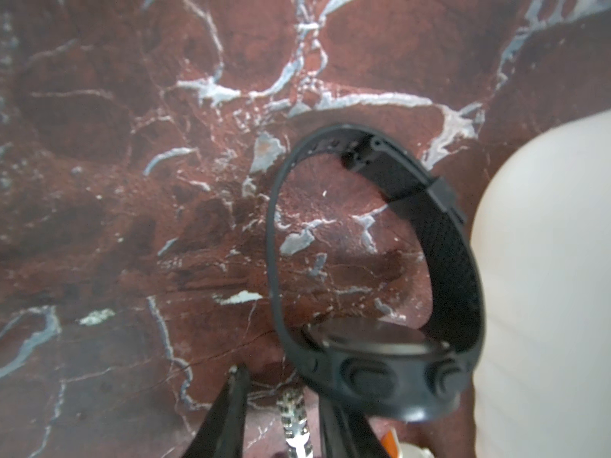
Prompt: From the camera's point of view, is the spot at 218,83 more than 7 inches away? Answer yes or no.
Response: No.

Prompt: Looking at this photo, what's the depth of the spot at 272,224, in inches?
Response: I'd say 3.2 inches.

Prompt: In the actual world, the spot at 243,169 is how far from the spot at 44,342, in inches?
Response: Somewhere around 3.4 inches.

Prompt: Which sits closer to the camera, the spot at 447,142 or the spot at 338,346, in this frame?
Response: It's the spot at 338,346.

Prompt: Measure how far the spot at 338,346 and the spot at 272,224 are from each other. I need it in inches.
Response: Best guess: 1.5 inches.

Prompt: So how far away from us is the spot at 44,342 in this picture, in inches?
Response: Estimated at 3.1 inches.

